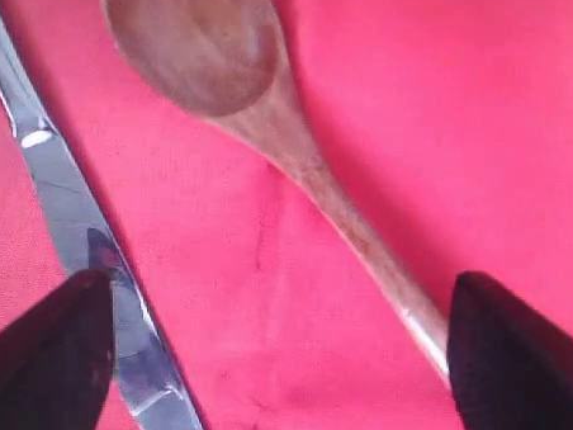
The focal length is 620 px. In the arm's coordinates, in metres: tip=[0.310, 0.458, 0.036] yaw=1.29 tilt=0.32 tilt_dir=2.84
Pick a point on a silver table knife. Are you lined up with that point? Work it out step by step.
Silver table knife: pixel (152, 388)
Going straight down, the gripper lands at: (271, 255)
Gap right in the picture: about -0.030 m
Gap up in the picture: about -0.035 m
Picture right, in the arm's axes = (cos(yaw), sin(yaw)) = (cos(1.29), sin(1.29)) = (0.277, 0.961)
Picture up, in the arm's axes = (-sin(yaw), cos(yaw)) = (-0.961, 0.277)
Move = gap right * picture right + gap up * picture up = -0.030 * (0.277, 0.961) + (-0.035) * (-0.961, 0.277) = (0.025, -0.039) m
Target = tip + move = (0.310, 0.458) + (0.025, -0.039) = (0.335, 0.419) m
Distance to move = sqrt(0.025^2 + (-0.039)^2) = 0.046 m
Lined up (within 0.02 m)? 0.046 >= 0.02, so no
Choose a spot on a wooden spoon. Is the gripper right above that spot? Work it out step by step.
Wooden spoon: pixel (193, 18)
Going straight down, the gripper lands at: (271, 255)
Gap right in the picture: about -0.022 m
Gap up in the picture: about 0.062 m
Picture right, in the arm's axes = (cos(yaw), sin(yaw)) = (cos(1.29), sin(1.29)) = (0.277, 0.961)
Picture up, in the arm's axes = (-sin(yaw), cos(yaw)) = (-0.961, 0.277)
Move = gap right * picture right + gap up * picture up = -0.022 * (0.277, 0.961) + 0.062 * (-0.961, 0.277) = (-0.066, -0.004) m
Target = tip + move = (0.310, 0.458) + (-0.066, -0.004) = (0.244, 0.454) m
Distance to move = sqrt((-0.066)^2 + (-0.004)^2) = 0.066 m
Lined up (within 0.02 m)? 0.066 >= 0.02, so no
